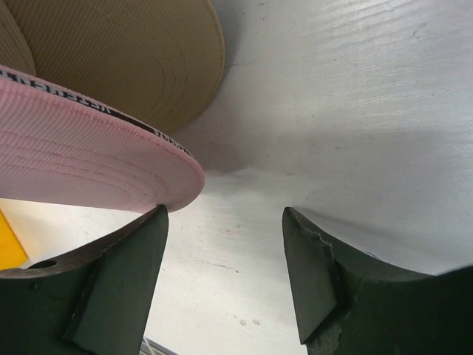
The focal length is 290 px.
What's the left-right separation from the fingertips to the tan hat at (126, 60), in centimetres? No need to be exact. Tell me briefly.
Answer:
4cm to the left, approximately.
Need depth of the tan hat at (126, 60) from the camera. Use centimetres. No need to be exact. Answer in a sentence.
Answer:
It's 11cm away.
